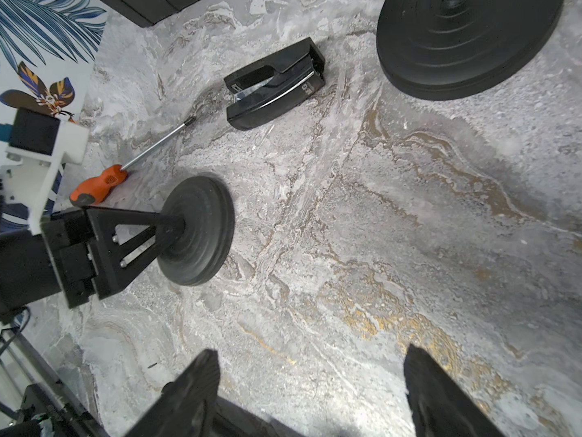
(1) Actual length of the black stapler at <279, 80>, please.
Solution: Probably 10.2 centimetres.
